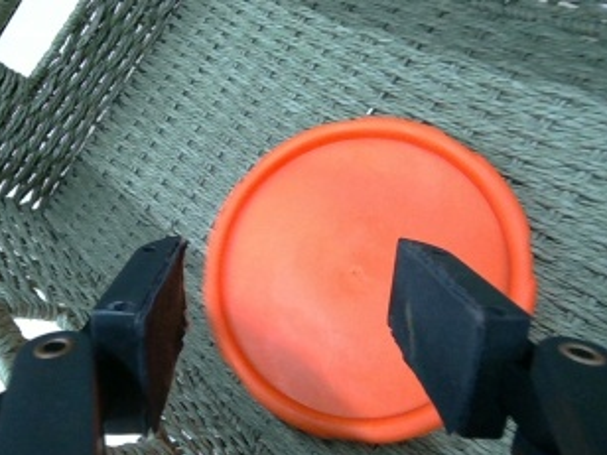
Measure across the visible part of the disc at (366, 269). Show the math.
Real size ≈ 14.5 cm
Opposite edges: (260, 403), (464, 147)
Apparent size = sqrt((464 - 260)^2 + (403 - 147)^2) = 327 px
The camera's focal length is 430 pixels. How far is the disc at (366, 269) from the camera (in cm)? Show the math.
Depth = focal length * real size / apparent size = 430 * 14.5 / 327 = 19.1 cm
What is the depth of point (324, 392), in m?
0.19
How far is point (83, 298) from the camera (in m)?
0.25
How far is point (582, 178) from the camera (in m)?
0.18
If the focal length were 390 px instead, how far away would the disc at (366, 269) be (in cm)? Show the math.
Depth = focal length * real size / apparent size = 390 * 14.5 / 327 = 17.3 cm
